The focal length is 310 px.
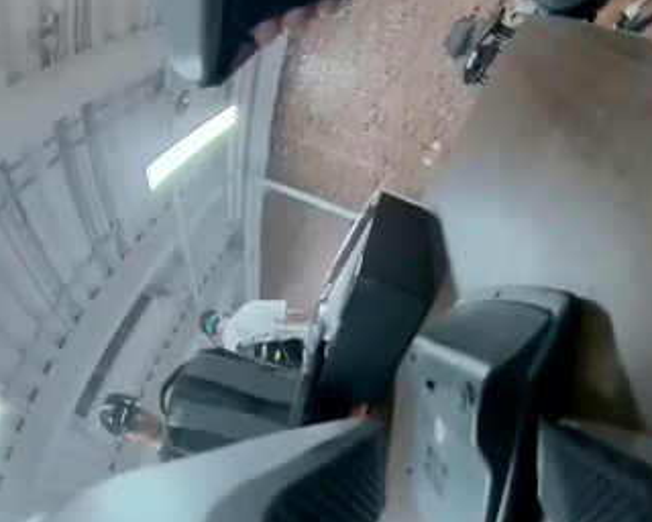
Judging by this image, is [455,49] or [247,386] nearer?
[247,386]

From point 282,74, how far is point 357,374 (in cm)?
381.9

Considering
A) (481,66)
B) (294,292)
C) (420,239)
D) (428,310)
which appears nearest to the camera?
(428,310)

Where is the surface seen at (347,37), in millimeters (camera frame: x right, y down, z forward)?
(51, -2290, 2915)

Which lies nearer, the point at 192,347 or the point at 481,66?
the point at 481,66

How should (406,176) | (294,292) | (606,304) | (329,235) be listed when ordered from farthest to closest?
(294,292) → (329,235) → (406,176) → (606,304)

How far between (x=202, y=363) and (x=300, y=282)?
190.24 inches

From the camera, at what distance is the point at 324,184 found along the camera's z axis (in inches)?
165.96

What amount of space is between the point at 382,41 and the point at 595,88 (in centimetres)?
343.9

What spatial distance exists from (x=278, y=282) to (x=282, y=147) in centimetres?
253.2

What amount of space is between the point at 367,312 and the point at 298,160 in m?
4.039

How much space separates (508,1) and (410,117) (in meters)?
1.568

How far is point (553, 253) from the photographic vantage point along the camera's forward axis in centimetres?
12.8

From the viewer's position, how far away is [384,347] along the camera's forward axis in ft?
1.117

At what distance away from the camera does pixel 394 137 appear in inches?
135.96

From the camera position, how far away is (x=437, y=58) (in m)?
2.692

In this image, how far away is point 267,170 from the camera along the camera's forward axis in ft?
14.316

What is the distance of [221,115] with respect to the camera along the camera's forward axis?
274.9cm

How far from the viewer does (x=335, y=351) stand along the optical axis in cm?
35.8

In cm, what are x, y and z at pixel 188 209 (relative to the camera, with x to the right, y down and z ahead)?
(-155.6, -57.1, 364.6)

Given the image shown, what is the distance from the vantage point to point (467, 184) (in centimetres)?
31.8

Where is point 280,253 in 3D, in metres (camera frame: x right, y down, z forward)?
(-0.744, -0.116, 5.307)

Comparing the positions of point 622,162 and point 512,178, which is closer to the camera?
point 622,162
